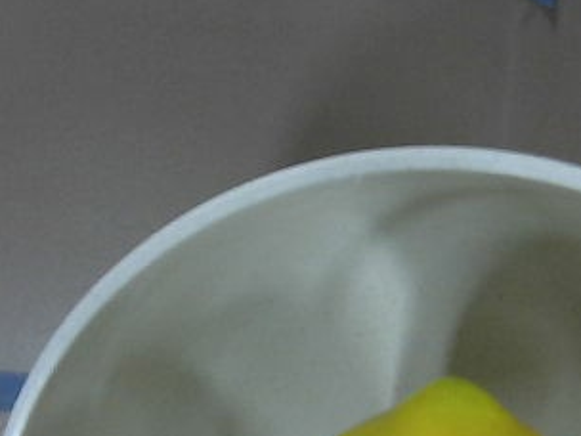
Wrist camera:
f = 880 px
Find the depth of point [539, 167]. (Unit: inches) Just the number.
5.1

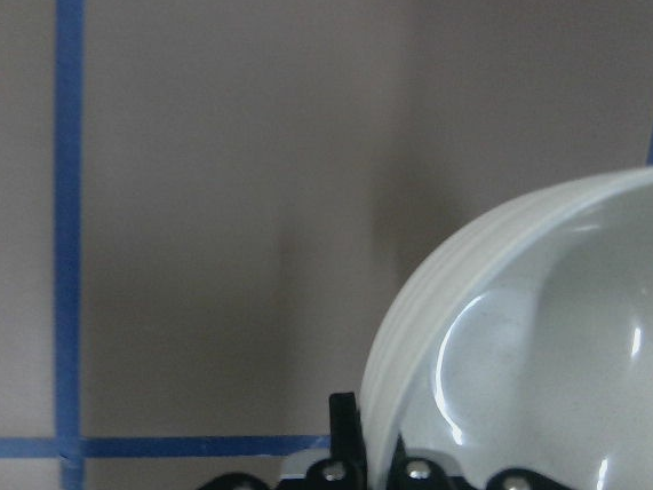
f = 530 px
Find the depth of point [55, 32]. (Unit: inches) Just the number.
7.0

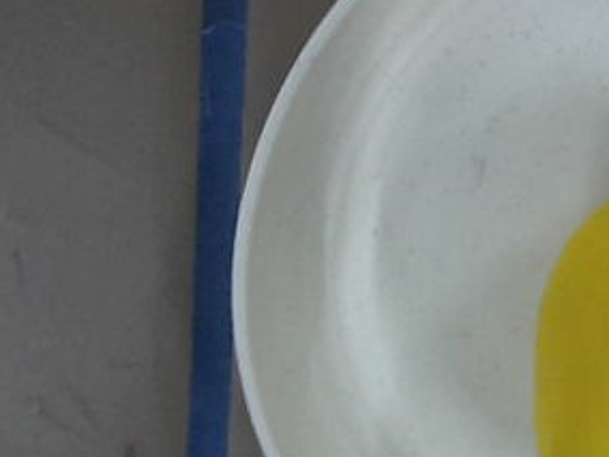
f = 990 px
Find the depth of point [61, 397]. (Unit: inches) Just the number.
9.9

